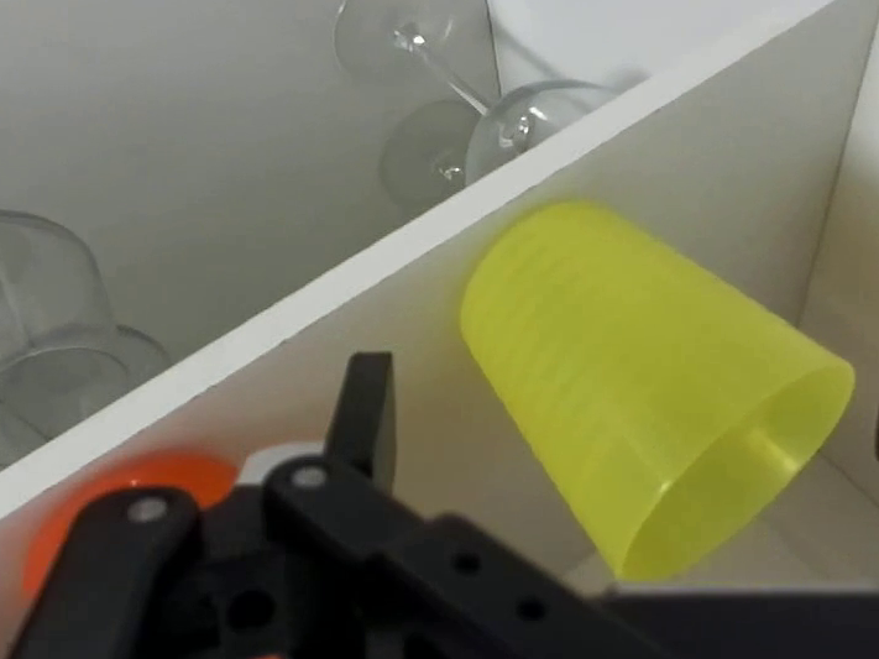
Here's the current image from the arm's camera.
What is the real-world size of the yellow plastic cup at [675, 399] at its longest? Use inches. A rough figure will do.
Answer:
4 in
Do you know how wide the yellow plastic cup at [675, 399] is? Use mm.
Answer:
68 mm
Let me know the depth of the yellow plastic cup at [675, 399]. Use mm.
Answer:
205 mm
